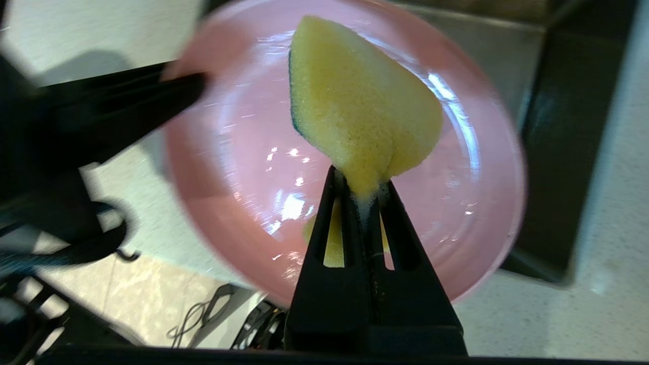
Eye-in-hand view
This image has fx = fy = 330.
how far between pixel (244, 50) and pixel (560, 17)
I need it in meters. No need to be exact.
approximately 0.52 meters
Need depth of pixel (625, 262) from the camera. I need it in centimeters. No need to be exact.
approximately 34 centimeters
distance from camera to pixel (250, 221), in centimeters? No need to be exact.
approximately 21 centimeters
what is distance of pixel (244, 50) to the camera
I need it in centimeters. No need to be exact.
approximately 17 centimeters
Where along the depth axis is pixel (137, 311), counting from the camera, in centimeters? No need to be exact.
approximately 141 centimeters
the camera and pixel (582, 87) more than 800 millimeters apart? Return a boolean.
false
